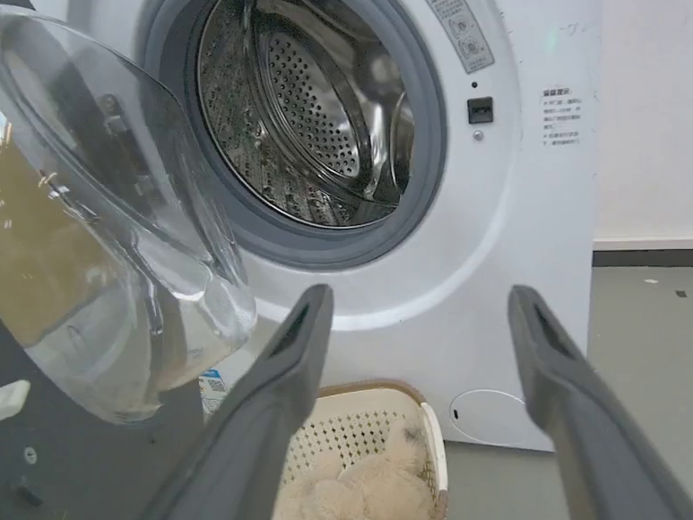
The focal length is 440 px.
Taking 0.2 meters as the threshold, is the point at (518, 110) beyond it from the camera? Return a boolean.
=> True
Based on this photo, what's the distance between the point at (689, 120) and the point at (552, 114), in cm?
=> Around 59.8 centimeters.
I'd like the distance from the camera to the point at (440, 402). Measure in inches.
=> Around 22.6 inches.
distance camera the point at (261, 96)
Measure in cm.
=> Around 89.0 centimeters.
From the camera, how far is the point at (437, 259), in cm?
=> Around 48.1 centimeters.
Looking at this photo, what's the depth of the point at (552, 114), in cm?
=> Around 34.5 centimeters.
